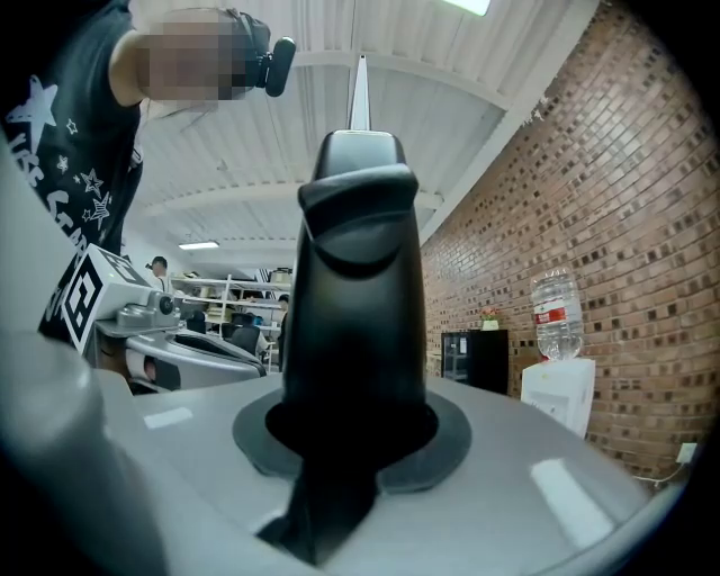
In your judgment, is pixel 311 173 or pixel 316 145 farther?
pixel 311 173

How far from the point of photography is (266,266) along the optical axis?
2.83 m

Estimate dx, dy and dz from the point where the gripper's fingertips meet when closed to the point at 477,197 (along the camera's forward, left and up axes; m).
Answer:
(1.047, -0.961, 0.771)

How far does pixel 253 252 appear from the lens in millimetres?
2784

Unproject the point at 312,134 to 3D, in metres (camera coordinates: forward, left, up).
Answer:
(1.119, 0.415, 1.256)

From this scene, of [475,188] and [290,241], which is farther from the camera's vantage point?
[290,241]

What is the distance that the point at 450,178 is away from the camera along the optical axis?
1492mm

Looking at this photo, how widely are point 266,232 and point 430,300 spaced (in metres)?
2.65

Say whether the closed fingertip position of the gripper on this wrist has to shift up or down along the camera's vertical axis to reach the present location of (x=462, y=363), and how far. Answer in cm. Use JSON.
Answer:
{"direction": "down", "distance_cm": 41.4}

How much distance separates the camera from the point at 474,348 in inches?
32.12

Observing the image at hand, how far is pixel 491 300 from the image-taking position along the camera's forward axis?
1.06 m

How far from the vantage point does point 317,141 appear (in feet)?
3.90

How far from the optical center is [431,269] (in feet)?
6.55

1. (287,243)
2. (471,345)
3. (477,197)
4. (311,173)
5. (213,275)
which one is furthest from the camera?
(213,275)

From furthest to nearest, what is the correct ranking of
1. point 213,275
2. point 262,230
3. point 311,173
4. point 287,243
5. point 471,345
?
point 213,275
point 287,243
point 262,230
point 311,173
point 471,345

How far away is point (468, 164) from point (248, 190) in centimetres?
231.2

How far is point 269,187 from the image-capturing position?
158.0 centimetres

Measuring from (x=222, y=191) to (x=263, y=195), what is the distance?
592 millimetres

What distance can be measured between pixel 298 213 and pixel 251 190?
674 mm

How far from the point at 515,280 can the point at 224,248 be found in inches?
153.10

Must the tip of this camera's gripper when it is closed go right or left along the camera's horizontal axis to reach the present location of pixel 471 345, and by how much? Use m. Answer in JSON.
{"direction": "right", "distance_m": 0.617}

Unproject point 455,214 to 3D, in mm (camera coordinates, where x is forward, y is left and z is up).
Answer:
(1488, -920, 693)

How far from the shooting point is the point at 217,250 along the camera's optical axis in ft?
8.82

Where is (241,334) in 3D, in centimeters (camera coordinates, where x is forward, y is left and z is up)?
(157.3, 130.0, -54.3)

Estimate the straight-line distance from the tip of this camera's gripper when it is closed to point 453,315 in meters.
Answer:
1.68

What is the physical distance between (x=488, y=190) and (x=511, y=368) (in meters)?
1.27

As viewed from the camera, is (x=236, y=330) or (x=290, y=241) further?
(x=290, y=241)
